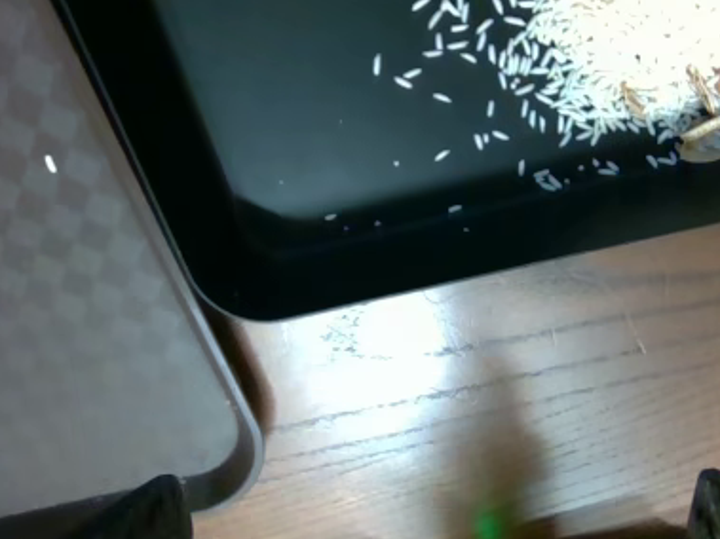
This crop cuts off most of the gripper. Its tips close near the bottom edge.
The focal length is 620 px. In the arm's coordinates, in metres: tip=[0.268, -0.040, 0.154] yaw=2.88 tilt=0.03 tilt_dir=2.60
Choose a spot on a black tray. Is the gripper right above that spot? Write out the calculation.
Black tray: at (228, 48)
Going straight down, the gripper lands at: (416, 210)
Gap right in the image ~ -0.066 m
Gap up in the image ~ 0.061 m
Image right, in the arm's axes = (cos(yaw), sin(yaw)) = (cos(2.88), sin(2.88)) = (-0.966, 0.259)
Image up, in the arm's axes = (-sin(yaw), cos(yaw)) = (-0.259, -0.966)
Move = gap right * image right + gap up * image up = -0.066 * (-0.966, 0.259) + 0.061 * (-0.259, -0.966) = (0.048, -0.076) m
New position = tip + move = (0.268, -0.040) + (0.048, -0.076) = (0.316, -0.116) m
Distance to move = sqrt(0.048**2 + (-0.076)**2) = 0.090 m
Lined up (within 0.02 m)? 0.090 >= 0.02, so no
